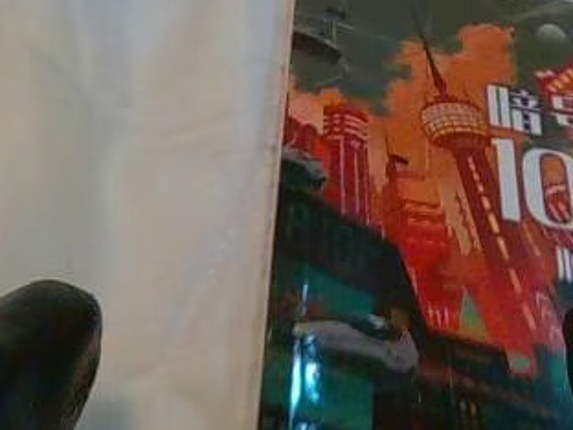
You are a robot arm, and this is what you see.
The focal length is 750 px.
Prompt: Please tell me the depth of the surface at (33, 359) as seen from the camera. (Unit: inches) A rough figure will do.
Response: 3

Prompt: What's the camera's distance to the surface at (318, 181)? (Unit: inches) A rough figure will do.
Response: 7

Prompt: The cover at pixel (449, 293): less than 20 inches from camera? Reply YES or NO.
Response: YES.

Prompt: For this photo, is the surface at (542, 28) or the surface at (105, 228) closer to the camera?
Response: surface at (105, 228)

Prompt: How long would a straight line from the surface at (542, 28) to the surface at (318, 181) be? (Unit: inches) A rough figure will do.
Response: 4

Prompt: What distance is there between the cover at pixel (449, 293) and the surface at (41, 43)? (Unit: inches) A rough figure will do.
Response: 5

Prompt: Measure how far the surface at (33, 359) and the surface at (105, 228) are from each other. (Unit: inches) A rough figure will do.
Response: 4

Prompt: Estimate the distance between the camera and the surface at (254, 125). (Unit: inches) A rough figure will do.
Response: 8

